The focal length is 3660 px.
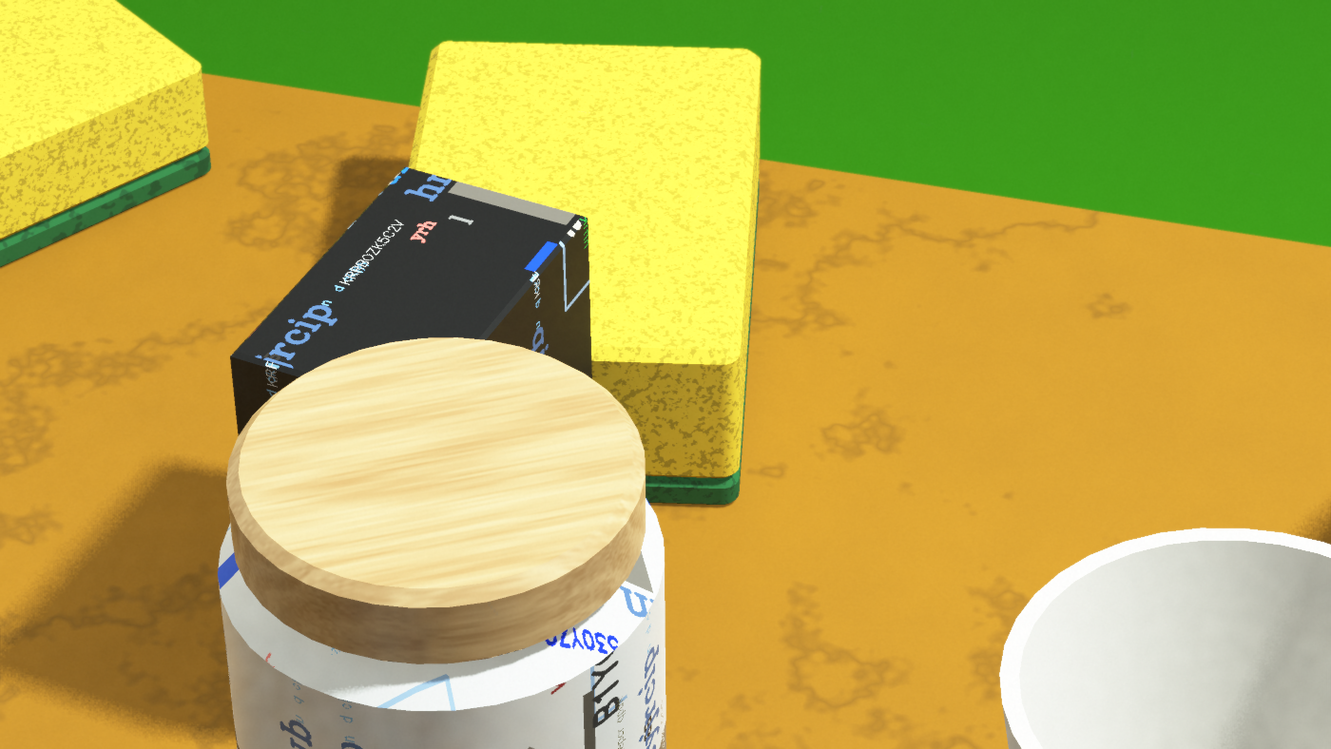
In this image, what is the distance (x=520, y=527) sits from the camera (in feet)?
1.782

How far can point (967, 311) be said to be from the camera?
0.766 metres

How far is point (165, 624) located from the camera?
0.691 meters

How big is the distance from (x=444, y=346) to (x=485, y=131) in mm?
181

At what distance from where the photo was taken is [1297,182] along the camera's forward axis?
2.147 m

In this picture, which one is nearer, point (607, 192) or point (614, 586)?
point (614, 586)

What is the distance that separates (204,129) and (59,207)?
0.038 m

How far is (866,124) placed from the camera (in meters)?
2.198

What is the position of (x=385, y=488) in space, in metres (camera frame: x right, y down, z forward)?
(-0.042, 0.017, 0.550)

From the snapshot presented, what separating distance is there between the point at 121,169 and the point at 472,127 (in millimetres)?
85

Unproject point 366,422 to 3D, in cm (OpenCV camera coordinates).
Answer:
(-4.6, 0.7, 56.3)

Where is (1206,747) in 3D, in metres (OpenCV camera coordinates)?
(0.091, 0.062, 0.613)

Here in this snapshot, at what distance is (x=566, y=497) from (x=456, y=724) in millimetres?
38

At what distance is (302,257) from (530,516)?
249mm

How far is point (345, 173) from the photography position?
80.7 centimetres

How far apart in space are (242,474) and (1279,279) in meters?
0.296

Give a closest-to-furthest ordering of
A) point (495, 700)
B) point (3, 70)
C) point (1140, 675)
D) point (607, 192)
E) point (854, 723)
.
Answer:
point (495, 700), point (1140, 675), point (854, 723), point (607, 192), point (3, 70)

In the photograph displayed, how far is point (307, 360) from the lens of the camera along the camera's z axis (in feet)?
2.042

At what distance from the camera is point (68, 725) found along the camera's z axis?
67.0cm

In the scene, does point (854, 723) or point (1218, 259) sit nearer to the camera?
point (854, 723)

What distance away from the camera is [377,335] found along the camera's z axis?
628 millimetres

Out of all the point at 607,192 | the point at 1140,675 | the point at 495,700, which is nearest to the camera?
the point at 495,700
